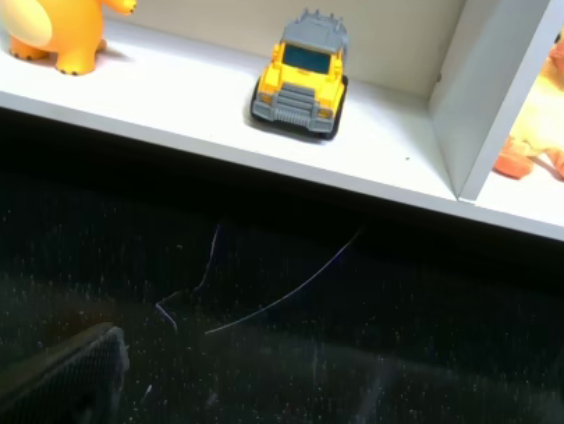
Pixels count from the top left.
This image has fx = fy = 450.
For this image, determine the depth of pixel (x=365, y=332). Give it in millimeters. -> 310 millimeters.
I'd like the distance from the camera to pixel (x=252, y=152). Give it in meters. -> 0.297 meters.
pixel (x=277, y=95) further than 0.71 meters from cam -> No.
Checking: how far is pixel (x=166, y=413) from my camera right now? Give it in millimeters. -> 240 millimeters.
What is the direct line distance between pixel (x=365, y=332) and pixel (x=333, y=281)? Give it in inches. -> 2.0 inches.
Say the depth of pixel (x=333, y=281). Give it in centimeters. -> 34.7 centimeters.
